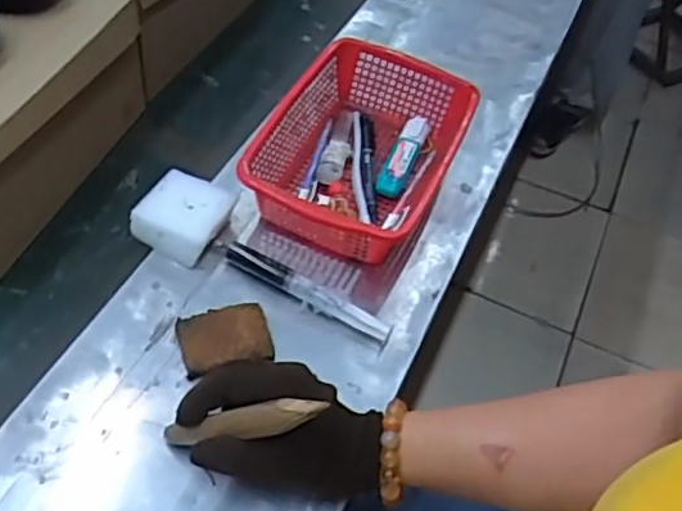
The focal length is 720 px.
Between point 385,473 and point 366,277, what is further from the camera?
point 366,277

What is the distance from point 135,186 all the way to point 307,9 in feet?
1.139

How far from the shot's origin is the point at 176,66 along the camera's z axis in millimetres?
771

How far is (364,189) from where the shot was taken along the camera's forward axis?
2.128ft

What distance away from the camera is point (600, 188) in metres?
1.809

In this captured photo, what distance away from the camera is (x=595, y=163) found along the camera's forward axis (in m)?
1.838

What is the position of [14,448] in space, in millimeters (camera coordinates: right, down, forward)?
(-217, 129, 472)

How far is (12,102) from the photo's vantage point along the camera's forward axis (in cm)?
53.3

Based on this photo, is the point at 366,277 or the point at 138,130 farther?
the point at 138,130

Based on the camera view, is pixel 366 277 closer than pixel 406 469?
No

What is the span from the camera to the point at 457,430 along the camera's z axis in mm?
454

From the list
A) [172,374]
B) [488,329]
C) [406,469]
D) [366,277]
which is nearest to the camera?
[406,469]

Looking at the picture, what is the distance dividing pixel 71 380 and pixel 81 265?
113 mm

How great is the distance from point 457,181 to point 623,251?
113.0cm

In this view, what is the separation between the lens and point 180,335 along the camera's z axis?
0.534 m

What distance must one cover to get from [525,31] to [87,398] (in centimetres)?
64.7

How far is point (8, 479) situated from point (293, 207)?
0.273m

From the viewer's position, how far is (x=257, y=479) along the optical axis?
0.478 m

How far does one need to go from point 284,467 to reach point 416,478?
0.090m

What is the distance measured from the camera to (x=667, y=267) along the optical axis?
1.666m

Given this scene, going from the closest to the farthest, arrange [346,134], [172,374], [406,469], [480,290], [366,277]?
[406,469] < [172,374] < [366,277] < [346,134] < [480,290]

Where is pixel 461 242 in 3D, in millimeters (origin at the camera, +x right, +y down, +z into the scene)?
(105, -12, 636)

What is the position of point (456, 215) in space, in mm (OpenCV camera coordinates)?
(104, -37, 658)
